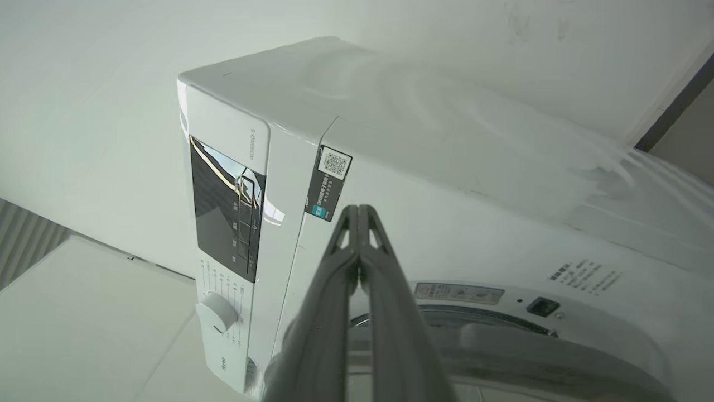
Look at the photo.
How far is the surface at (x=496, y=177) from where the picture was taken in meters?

0.23

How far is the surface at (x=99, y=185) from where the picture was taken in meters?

1.34

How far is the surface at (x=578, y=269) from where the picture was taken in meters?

0.22

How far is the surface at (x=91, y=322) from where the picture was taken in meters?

1.29

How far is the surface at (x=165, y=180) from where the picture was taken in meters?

1.21

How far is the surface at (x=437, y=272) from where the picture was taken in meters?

0.25

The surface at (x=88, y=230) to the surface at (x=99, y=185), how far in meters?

0.51

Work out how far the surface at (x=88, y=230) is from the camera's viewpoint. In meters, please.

1.62

